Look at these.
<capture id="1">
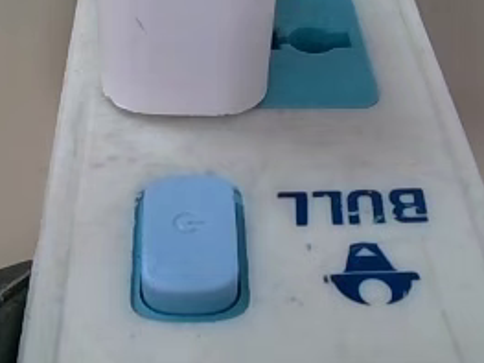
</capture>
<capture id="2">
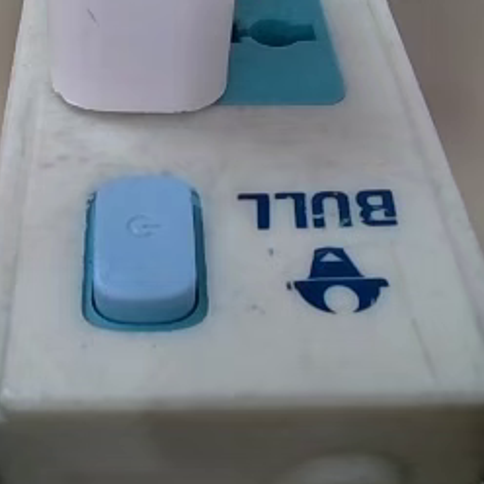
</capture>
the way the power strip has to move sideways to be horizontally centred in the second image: left.
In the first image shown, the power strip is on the right.
